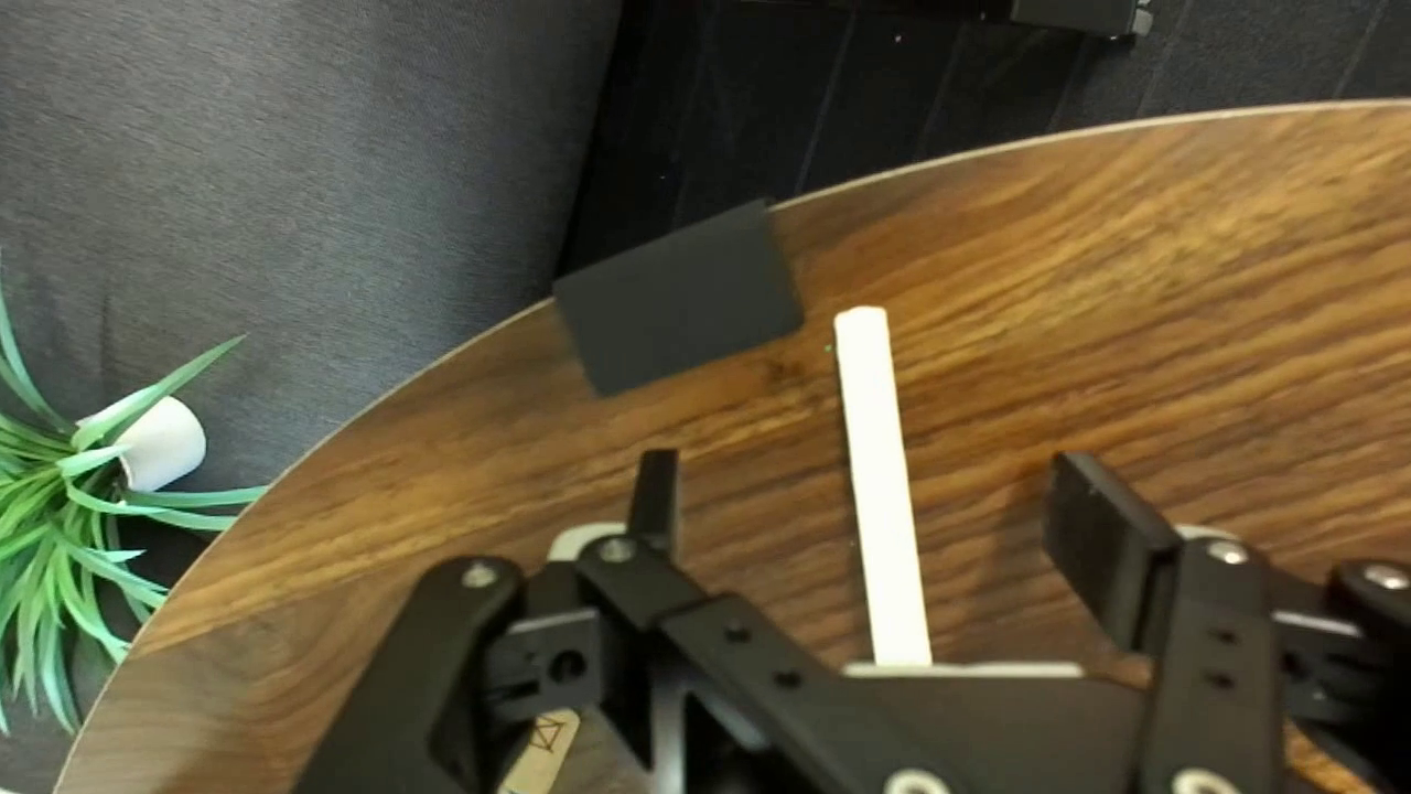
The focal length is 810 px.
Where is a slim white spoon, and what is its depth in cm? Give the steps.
Pixel: (883, 486)
Opposite edges: (852, 491), (908, 484)
Apparent span = √((908 − 852)² + (491 − 484)²) = 56 px
Physical span ≈ 1.2 cm
Distance = focal length × physical span / apparent span = 810 × 1.2 / 56 = 17.4 cm
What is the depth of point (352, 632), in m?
0.21
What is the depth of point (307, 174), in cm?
82.5
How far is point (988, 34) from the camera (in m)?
1.06
